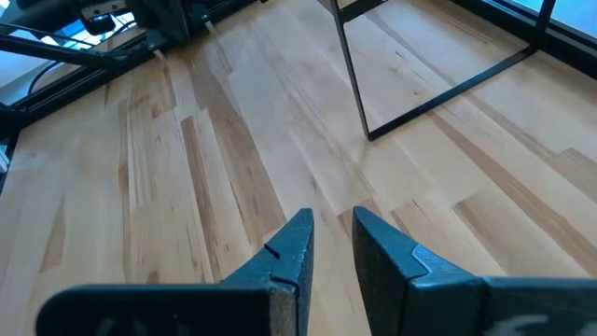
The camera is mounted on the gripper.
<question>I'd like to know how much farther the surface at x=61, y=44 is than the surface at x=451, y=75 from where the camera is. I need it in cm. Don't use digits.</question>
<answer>Nineteen centimetres</answer>
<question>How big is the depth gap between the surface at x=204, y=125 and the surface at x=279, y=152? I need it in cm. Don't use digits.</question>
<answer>Seven centimetres</answer>
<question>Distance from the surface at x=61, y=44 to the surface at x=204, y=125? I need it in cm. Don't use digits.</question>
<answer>Thirty-five centimetres</answer>
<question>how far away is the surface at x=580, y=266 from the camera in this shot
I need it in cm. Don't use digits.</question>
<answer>Twenty-one centimetres</answer>
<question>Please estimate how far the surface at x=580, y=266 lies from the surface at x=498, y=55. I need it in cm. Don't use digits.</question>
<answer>Twenty-three centimetres</answer>
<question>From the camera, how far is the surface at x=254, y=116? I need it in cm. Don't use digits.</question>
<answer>Forty centimetres</answer>
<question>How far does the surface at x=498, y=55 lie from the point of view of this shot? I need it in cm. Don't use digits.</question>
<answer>Thirty-three centimetres</answer>
